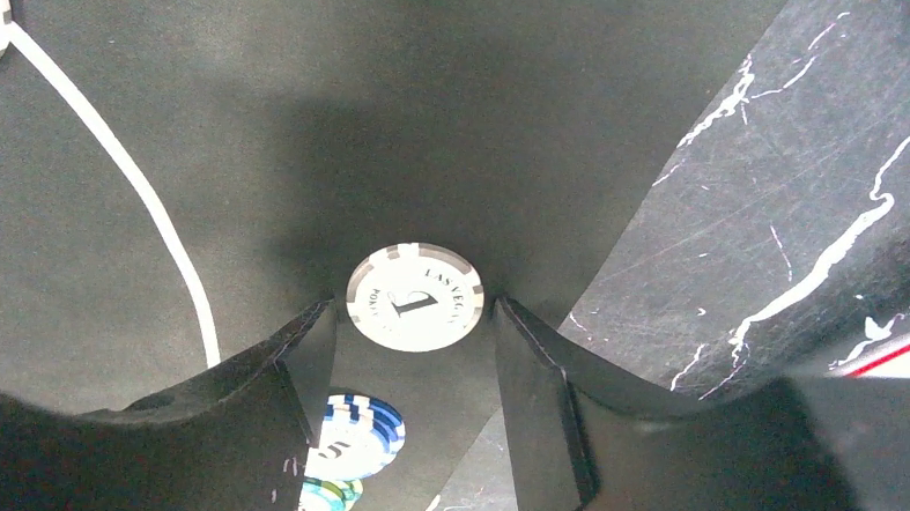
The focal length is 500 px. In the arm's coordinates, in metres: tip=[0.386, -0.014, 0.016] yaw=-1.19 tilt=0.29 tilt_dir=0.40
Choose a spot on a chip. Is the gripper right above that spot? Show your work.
Chip: at (414, 300)
Spot straight below the gripper: (414, 306)
Error right in the image ≈ 0.000 m
Error up in the image ≈ 0.004 m
Image right, in the arm's axes = (cos(yaw), sin(yaw)) = (cos(-1.19), sin(-1.19)) = (0.372, -0.928)
Image up, in the arm's axes = (-sin(yaw), cos(yaw)) = (0.928, 0.372)
Move = error right · image right + error up · image up = 0.000 · (0.372, -0.928) + 0.004 · (0.928, 0.372) = (0.004, 0.001) m
Goal = tip + move = (0.386, -0.014) + (0.004, 0.001) = (0.390, -0.013) m
Distance to move = √(0.004² + 0.001²) = 0.004 m
Lined up (within 0.02 m)? 0.004 < 0.02, so yes
